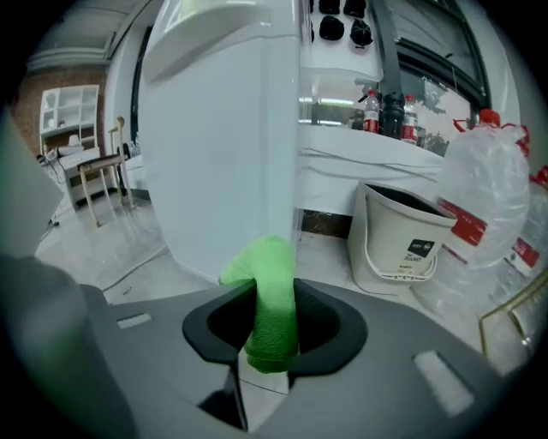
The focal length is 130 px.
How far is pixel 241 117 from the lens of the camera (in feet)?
0.344

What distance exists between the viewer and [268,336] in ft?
0.249

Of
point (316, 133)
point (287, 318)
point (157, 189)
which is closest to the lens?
point (287, 318)

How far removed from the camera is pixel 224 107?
0.103 m

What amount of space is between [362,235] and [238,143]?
30.0 centimetres

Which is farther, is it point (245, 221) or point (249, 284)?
point (245, 221)

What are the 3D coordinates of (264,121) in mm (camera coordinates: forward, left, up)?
(102, 10, 87)

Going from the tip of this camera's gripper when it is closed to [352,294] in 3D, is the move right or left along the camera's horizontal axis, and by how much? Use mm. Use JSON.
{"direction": "right", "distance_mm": 56}

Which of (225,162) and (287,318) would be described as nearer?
(287,318)

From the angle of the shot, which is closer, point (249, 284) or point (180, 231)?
point (249, 284)

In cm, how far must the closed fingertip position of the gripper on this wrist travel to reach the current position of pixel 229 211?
9.6

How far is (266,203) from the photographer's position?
0.464ft

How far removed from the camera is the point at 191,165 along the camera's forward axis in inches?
5.74

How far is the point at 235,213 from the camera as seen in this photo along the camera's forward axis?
0.161 meters

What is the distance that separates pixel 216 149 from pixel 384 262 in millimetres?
335

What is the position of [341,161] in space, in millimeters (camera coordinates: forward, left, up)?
(370, -212, 177)

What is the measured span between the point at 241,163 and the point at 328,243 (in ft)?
1.333

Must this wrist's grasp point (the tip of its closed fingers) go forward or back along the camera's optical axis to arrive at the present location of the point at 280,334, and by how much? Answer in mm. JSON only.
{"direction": "back", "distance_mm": 31}

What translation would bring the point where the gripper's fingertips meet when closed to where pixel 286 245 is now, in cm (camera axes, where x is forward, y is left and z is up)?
(0.6, -1.7, 2.8)

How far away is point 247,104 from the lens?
9.7 cm

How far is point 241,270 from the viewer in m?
0.116

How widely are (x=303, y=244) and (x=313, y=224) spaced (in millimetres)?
95

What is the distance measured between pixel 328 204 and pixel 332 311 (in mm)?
422

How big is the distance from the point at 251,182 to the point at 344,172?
36.7cm

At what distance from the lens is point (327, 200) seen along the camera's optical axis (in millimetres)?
431

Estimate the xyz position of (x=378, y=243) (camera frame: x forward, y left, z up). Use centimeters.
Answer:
(20.9, -20.1, -5.1)

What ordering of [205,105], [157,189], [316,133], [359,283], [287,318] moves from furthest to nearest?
1. [316,133]
2. [359,283]
3. [157,189]
4. [205,105]
5. [287,318]
